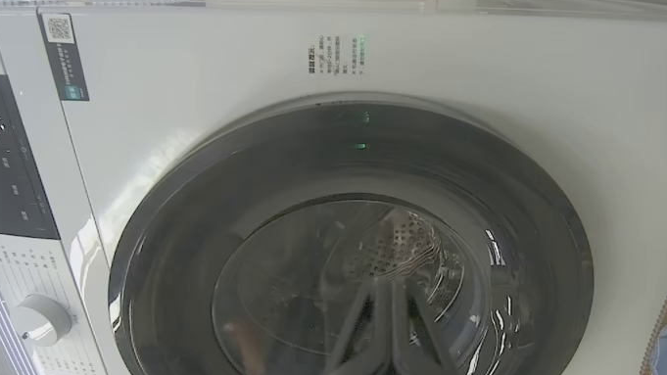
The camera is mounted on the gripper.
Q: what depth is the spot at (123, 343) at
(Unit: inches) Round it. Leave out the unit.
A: 19
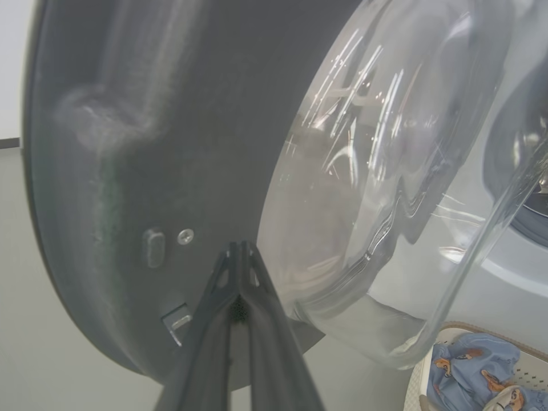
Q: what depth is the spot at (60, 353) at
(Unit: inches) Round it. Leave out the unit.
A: 21
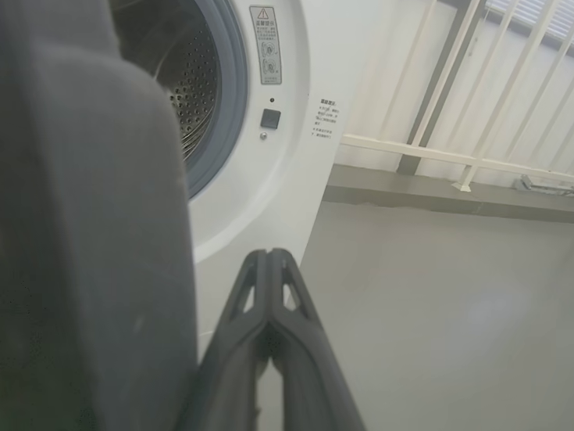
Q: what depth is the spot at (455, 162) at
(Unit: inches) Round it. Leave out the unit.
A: 67
